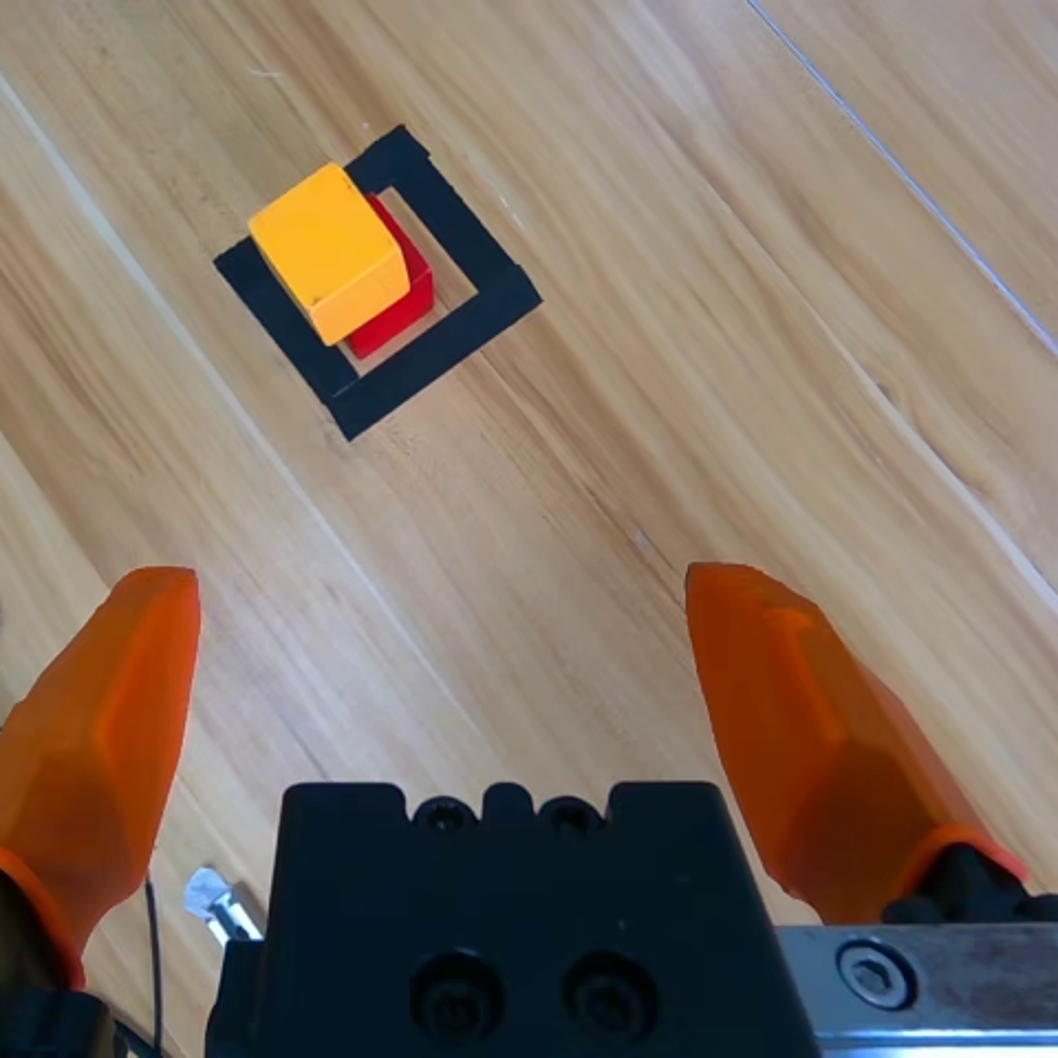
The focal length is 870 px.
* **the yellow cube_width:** 3.9 centimeters.
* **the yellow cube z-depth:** 29.1 centimeters.
